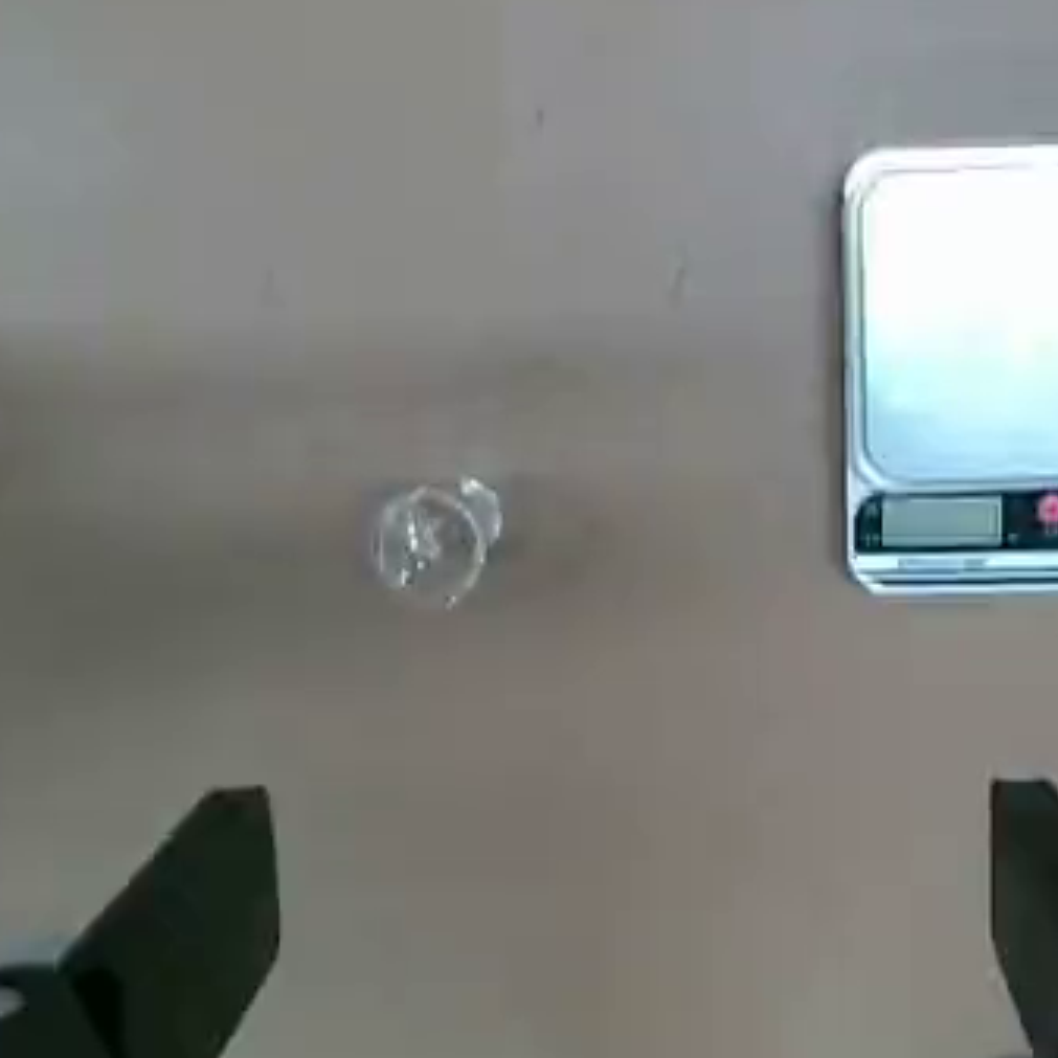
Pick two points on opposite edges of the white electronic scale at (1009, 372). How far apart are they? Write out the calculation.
Actual span ≈ 20.5 cm
Edge pixels: (1006, 145), (1006, 591)
Span in the image = 591 - 145 = 446 px
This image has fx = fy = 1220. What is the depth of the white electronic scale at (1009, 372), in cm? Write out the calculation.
Distance = focal length · actual span / span in the image = 1220 · 20.5 / 446 = 56.1 cm
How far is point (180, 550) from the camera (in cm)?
58.6
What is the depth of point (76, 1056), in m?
0.09
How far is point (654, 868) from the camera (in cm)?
60.2
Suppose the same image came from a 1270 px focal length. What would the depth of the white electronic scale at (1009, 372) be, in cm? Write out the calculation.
Distance = focal length · actual span / span in the image = 1270 · 20.5 / 446 = 58.4 cm
